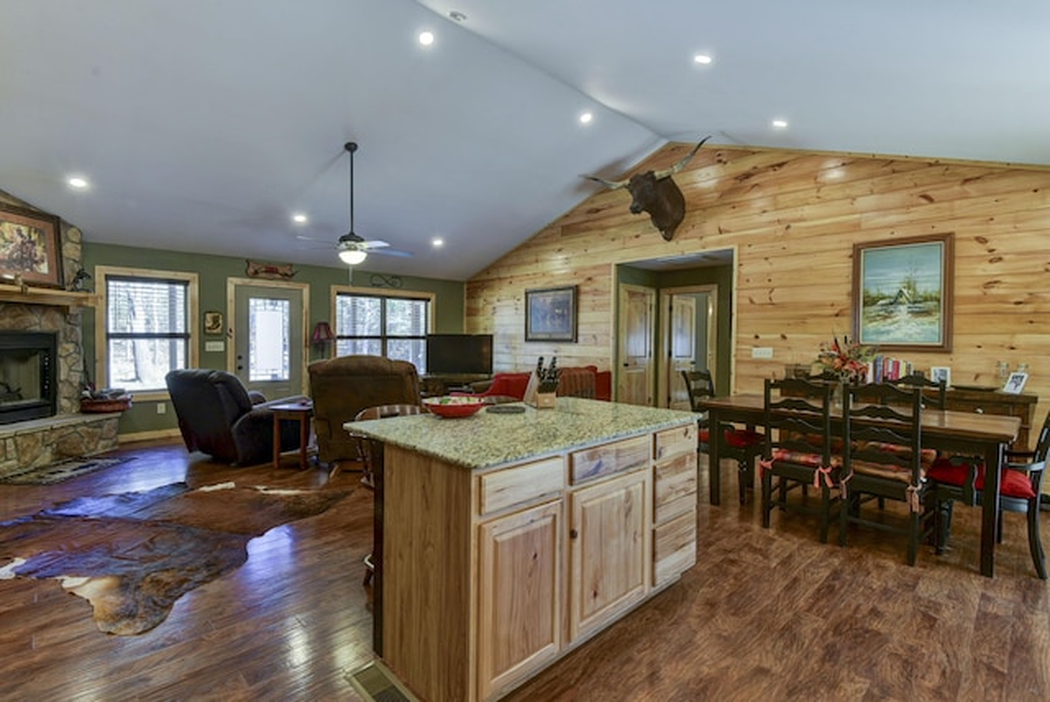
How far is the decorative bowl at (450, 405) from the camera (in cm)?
240.6
